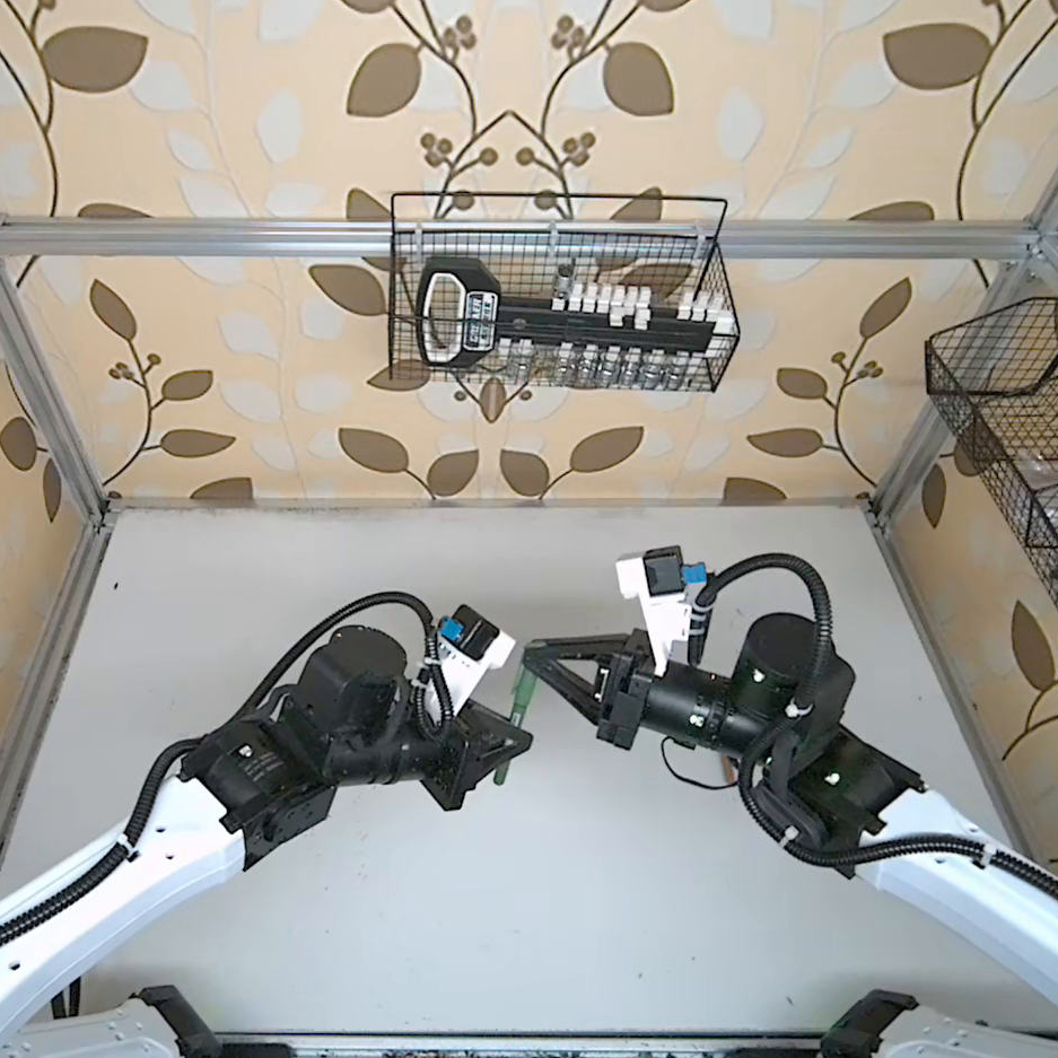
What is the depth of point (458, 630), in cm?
62.5
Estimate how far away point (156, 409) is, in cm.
113.5
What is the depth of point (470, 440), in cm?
117.4
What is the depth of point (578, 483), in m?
1.230
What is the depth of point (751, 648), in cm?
55.5
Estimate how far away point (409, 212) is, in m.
0.927
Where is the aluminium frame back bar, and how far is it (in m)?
(369, 238), 0.912 m
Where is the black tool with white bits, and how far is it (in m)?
(464, 320), 0.852 m
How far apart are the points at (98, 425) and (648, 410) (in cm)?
76.3
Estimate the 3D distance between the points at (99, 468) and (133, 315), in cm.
28.1
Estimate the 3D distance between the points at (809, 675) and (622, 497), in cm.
72.9
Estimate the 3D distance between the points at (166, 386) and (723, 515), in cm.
81.3
